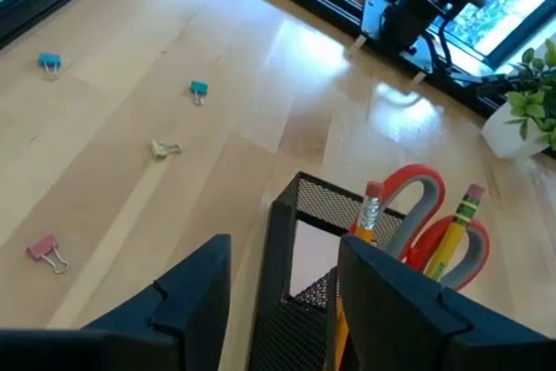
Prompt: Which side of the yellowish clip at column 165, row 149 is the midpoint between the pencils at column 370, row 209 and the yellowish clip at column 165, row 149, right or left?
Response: right

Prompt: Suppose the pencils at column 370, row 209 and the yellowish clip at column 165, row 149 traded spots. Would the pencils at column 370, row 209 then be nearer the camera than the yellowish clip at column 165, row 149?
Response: no

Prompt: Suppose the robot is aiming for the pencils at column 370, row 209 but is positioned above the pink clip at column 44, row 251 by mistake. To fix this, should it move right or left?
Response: right

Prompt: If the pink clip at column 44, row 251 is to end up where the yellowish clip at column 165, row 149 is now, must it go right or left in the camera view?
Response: right

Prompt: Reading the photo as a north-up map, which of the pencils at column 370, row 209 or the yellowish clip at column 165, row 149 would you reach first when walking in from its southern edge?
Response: the pencils

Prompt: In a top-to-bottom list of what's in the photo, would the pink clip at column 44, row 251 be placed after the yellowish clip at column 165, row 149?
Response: yes

